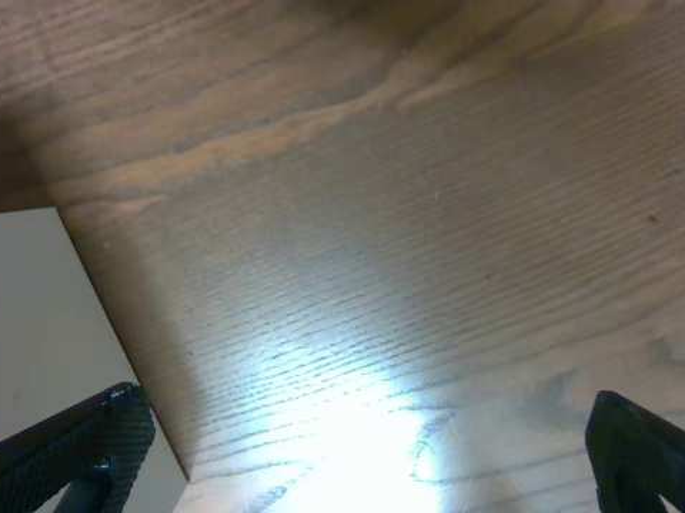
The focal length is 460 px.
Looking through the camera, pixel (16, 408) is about 7.5in away.
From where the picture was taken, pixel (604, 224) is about 10.1in away.
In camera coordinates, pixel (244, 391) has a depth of 11.1in.
